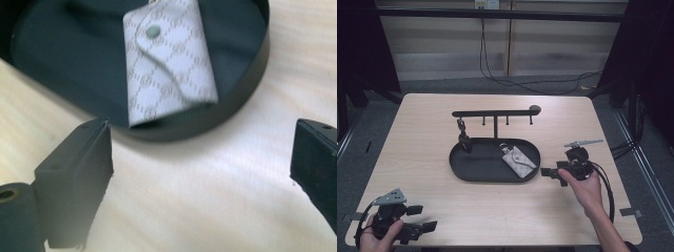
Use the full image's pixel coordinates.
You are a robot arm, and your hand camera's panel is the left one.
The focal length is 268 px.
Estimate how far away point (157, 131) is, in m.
0.17
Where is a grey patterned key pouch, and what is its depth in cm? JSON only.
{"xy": [167, 50], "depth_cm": 19.1}
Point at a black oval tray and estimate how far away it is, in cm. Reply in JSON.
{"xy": [85, 60], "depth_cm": 24.5}
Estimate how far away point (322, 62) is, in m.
0.17
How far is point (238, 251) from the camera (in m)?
0.15
